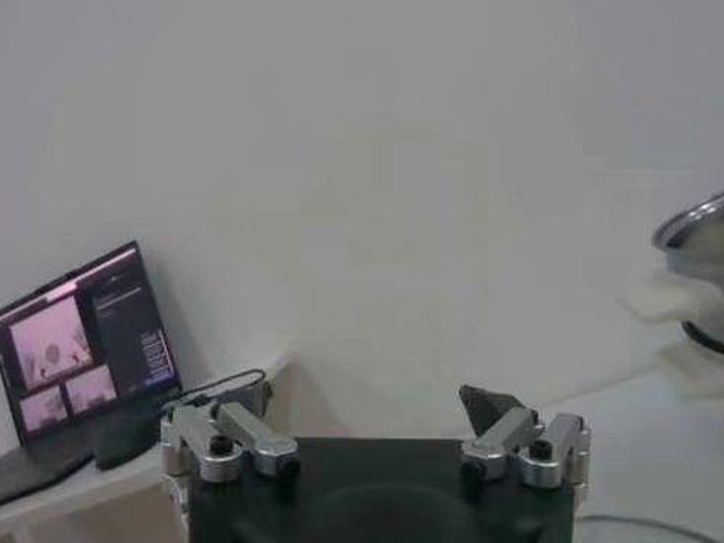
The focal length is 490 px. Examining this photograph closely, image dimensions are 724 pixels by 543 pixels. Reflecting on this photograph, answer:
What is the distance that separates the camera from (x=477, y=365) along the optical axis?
69.1 centimetres

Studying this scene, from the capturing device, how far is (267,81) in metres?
0.703

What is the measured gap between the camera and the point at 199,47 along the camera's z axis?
2.364ft

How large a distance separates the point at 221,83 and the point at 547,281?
54.8cm

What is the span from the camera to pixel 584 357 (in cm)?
65.7

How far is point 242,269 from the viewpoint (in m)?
0.754

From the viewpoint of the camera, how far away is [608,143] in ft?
2.010

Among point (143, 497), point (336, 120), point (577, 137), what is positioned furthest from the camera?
point (143, 497)

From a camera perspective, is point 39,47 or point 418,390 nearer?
point 418,390

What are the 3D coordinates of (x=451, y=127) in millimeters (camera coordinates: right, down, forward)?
(120, -192, 654)

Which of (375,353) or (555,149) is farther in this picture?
(375,353)

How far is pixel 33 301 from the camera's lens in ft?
2.747

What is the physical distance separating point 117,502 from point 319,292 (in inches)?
21.92

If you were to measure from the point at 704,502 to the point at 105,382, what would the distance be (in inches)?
32.04

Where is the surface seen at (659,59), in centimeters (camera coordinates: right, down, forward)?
(35.7, -25.3, 58.6)

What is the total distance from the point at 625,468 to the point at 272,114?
62.3 cm

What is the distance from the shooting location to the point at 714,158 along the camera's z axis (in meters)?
0.587

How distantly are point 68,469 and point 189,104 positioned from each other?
0.526m

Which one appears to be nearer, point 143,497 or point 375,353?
point 375,353

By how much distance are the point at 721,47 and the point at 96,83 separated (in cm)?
87.1

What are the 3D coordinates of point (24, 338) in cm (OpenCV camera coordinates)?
(-60.6, 12.0, 84.6)

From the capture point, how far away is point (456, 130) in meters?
0.653

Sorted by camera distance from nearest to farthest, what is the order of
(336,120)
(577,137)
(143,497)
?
(577,137)
(336,120)
(143,497)
